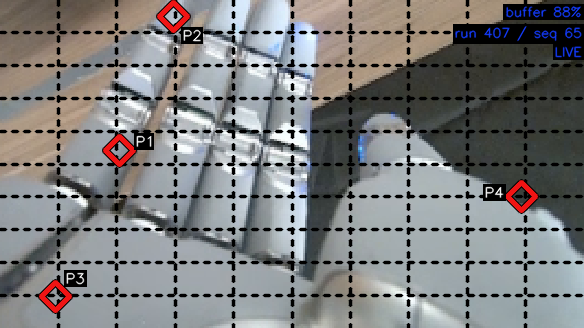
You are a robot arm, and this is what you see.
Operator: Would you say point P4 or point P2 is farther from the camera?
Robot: point P4
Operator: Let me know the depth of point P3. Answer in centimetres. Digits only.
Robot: 5.7
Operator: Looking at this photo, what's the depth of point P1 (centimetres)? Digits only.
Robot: 9.6
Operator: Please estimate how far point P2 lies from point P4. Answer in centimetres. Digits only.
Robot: 45.3
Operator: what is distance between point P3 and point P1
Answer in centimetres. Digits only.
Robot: 4.5
